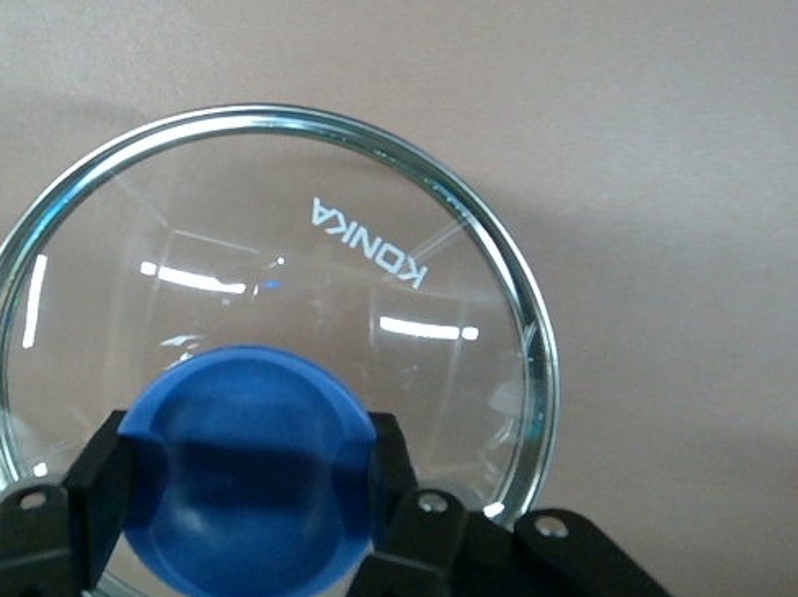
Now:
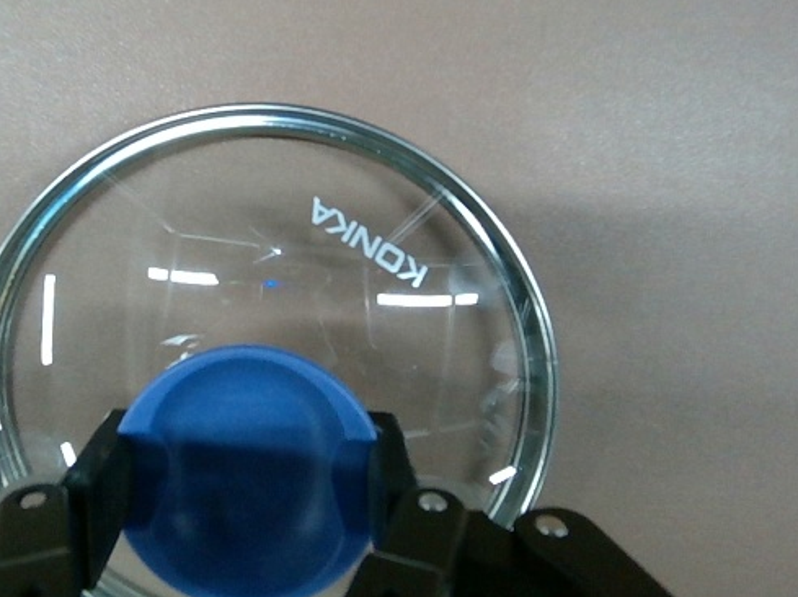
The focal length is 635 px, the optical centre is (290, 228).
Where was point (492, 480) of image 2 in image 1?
hidden
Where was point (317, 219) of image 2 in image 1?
moved
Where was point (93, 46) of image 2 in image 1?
[143, 116]
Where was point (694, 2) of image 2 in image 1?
[525, 131]
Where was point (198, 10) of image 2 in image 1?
[210, 101]
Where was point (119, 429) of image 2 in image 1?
on the gripper
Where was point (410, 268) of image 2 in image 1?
moved
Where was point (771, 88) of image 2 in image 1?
[568, 191]
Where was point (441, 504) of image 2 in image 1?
on the gripper
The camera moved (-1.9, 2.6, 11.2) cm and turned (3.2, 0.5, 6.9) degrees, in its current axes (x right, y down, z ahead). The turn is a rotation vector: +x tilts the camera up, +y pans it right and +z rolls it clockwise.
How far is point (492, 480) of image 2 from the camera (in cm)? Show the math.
Match in image 1: hidden, so can't triangulate
Depth by eye: about 19.2 cm
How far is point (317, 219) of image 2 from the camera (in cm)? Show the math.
Match in image 1: it moved, so can't triangulate
Depth by eye: about 18.6 cm
